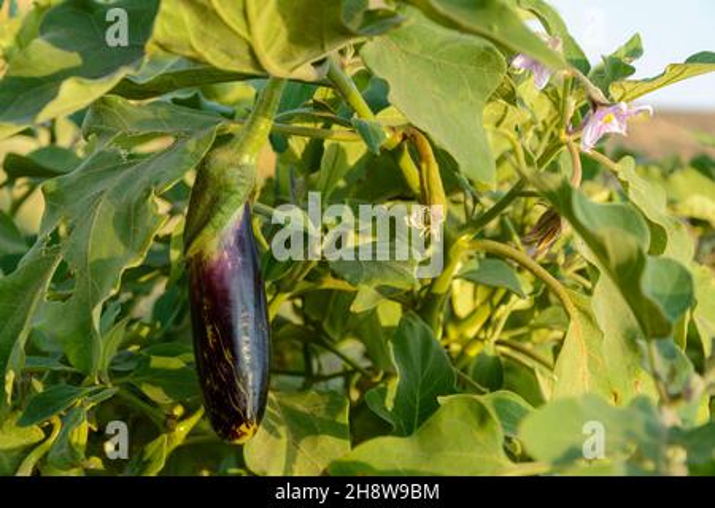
- Which object is bigger overall: the ripe aubergine fruit at 229,278 or the purple flower at 609,123? Format: JSON
- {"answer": "ripe aubergine fruit"}
- In this image, is the ripe aubergine fruit at 229,278 narrower than 0.09 m? Format: JSON
- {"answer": true}
- Distance of the ripe aubergine fruit at 229,278 from the lens? I need it in meters. Format: JSON
- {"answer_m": 1.00}
- What's the span of the green stem of eggplant at 259,121 along its longest direction? I need it in meters. Format: JSON
- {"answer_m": 0.05}
